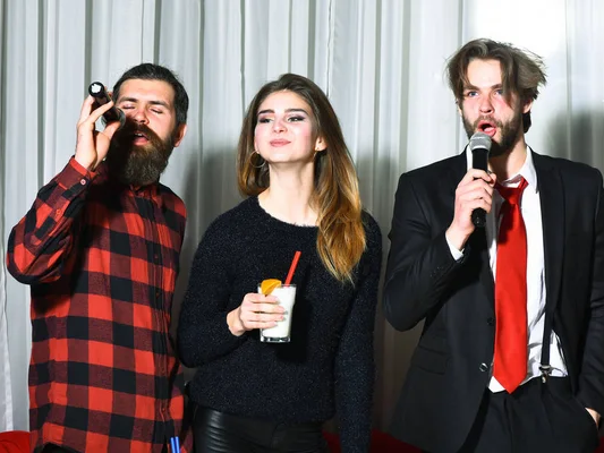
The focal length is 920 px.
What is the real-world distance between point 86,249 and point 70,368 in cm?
27

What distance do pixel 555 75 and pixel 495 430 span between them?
1.75m

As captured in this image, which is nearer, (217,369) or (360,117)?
(217,369)

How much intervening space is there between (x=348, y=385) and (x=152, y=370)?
18.5 inches

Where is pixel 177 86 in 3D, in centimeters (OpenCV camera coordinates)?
(-32, -36, 239)

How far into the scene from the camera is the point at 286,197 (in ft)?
7.54

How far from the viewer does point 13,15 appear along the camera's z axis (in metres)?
3.15

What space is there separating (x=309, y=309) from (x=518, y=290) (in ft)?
1.58

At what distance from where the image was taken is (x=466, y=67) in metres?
2.22

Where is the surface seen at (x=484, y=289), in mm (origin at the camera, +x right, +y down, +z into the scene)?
(403, 139, 2045)

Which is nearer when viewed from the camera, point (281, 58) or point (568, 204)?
point (568, 204)

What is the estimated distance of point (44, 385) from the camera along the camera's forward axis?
80.6 inches

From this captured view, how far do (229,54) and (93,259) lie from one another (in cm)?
141

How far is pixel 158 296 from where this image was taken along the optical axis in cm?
215

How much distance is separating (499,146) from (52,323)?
109 centimetres

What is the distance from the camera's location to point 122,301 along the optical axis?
208 cm

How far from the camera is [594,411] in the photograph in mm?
2109

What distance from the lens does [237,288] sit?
2.19 meters

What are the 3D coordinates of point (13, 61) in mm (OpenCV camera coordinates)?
(-988, -564, 3157)

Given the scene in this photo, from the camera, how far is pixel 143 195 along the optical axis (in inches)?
88.0

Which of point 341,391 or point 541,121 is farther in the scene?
point 541,121
